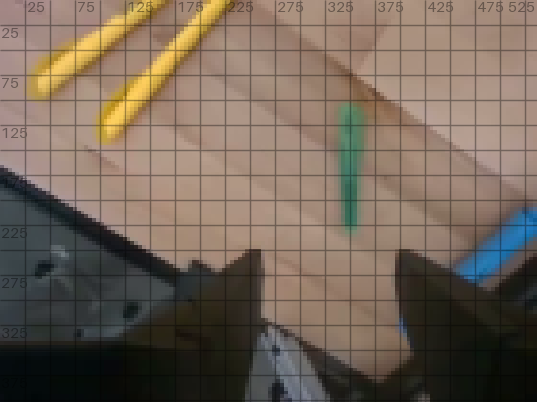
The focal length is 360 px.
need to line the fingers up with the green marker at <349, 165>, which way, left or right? Right
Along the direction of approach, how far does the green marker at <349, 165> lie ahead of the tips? About 12.3 cm
